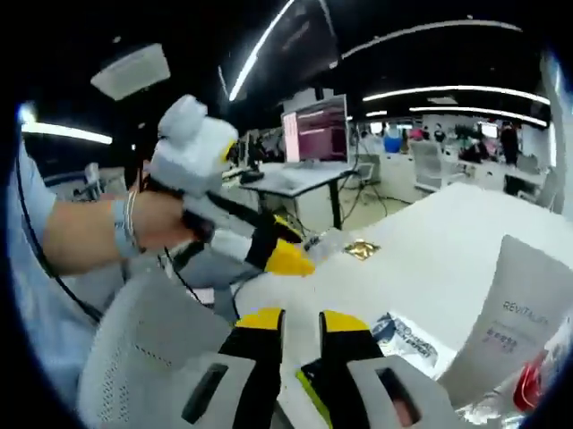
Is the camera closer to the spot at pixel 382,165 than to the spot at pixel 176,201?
No.

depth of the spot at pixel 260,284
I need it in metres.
It's roughly 0.34 metres from the lens.

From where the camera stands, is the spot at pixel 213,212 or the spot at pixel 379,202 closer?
The nearer one is the spot at pixel 213,212.

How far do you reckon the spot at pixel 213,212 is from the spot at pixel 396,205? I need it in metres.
Roughly 2.91 metres.

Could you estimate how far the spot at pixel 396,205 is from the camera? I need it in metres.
Somewhere near 2.59 metres.

